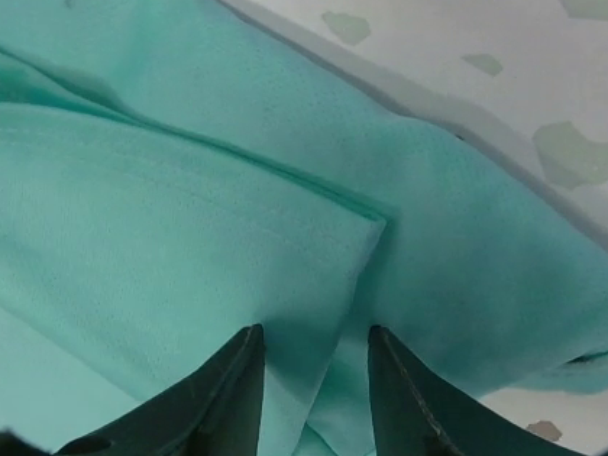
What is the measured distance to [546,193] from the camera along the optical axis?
129 millimetres

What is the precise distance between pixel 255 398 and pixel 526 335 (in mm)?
65

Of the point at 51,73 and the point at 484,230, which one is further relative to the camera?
the point at 51,73

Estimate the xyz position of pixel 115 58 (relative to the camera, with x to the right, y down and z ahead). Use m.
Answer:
(-0.045, -0.040, 0.140)

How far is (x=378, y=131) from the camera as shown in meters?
0.12

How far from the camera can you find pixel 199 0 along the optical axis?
0.424 ft

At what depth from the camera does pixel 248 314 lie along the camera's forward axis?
15.1 centimetres

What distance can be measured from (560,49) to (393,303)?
0.07 m

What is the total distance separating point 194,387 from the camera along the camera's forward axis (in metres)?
0.10

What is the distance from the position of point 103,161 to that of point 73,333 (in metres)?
0.06

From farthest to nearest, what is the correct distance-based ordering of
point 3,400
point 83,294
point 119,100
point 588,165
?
1. point 3,400
2. point 83,294
3. point 119,100
4. point 588,165

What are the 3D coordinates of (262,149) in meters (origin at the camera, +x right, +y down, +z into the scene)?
(-0.010, -0.018, 0.136)

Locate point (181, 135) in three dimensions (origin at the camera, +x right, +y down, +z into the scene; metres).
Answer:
(-0.030, -0.023, 0.143)

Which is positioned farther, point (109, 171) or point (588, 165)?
point (109, 171)

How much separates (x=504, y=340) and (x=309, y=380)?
0.05m

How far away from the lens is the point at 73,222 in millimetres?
158

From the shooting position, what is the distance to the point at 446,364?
0.14 metres

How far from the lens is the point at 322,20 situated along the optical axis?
127 mm

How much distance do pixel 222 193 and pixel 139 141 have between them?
24mm

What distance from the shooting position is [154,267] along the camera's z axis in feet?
0.51

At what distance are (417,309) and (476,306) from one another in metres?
0.01

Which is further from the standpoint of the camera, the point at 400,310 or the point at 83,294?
the point at 83,294

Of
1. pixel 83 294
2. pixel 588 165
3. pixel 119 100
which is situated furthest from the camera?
pixel 83 294
